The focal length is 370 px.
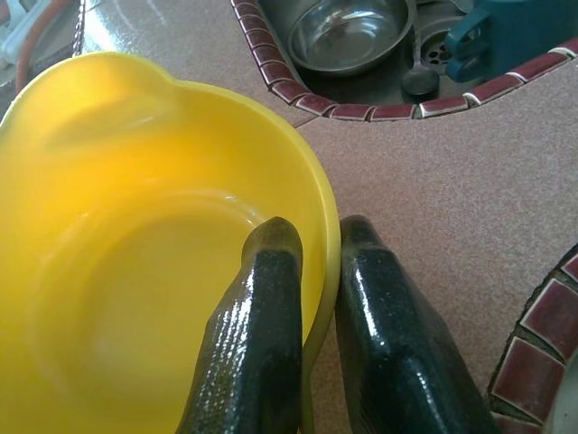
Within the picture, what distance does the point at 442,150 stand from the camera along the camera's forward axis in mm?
139

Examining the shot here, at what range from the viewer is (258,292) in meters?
0.064

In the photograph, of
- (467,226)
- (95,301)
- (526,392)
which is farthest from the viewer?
(95,301)

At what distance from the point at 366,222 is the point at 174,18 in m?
0.256

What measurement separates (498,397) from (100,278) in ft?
0.487

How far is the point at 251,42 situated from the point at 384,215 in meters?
0.155

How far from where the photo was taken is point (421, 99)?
358mm

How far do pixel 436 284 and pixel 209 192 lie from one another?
0.310 feet

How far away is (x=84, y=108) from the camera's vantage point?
0.126 metres

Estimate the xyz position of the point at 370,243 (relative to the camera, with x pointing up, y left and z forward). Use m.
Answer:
(-0.007, -0.018, 0.079)

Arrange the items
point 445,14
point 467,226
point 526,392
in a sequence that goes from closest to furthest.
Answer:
point 526,392
point 467,226
point 445,14

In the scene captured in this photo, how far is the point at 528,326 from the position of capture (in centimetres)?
10.2

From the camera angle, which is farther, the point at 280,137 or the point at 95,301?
the point at 95,301

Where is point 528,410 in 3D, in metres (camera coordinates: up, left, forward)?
(-0.053, -0.064, 0.097)

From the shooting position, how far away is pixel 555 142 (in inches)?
4.87

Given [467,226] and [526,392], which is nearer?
[526,392]

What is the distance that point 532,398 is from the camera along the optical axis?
97 mm

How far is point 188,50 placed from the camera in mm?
244

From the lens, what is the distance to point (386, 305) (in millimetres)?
62

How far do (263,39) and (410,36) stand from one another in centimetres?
21.7

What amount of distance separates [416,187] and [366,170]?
21mm

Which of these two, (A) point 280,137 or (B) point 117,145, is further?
(B) point 117,145

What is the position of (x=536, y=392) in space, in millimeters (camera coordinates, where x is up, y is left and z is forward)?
(-49, -67, 98)
